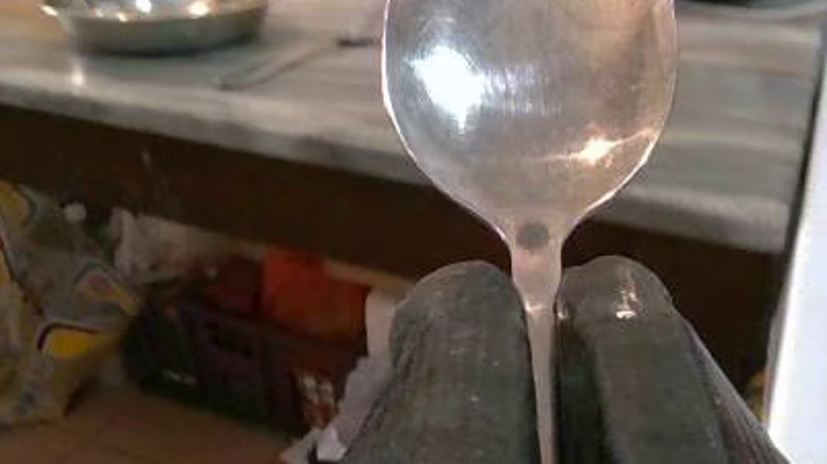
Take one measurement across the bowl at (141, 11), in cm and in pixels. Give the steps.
True size ≈ 14.3 cm
Opposite edges: (44, 11), (265, 11)
Apparent size = 265 - 44 = 221 px
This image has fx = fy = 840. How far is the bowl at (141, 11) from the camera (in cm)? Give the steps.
Depth = focal length * true size / apparent size = 840 * 14.3 / 221 = 54.4 cm
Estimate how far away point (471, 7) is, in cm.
11.9
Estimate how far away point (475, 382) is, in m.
0.068
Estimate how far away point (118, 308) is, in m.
1.238
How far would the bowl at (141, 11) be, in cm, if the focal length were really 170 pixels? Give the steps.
Depth = focal length * true size / apparent size = 170 * 14.3 / 221 = 11.0 cm
